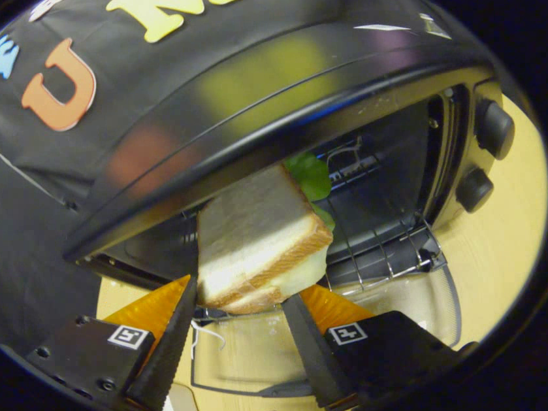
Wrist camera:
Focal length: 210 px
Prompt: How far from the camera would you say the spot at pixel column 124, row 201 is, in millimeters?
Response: 97 mm

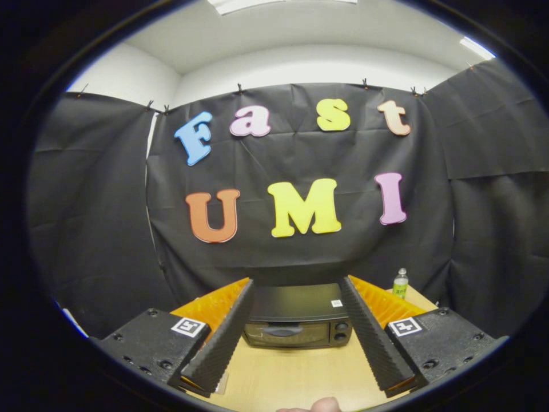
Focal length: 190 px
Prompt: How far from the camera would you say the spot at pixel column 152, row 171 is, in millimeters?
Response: 1073 mm

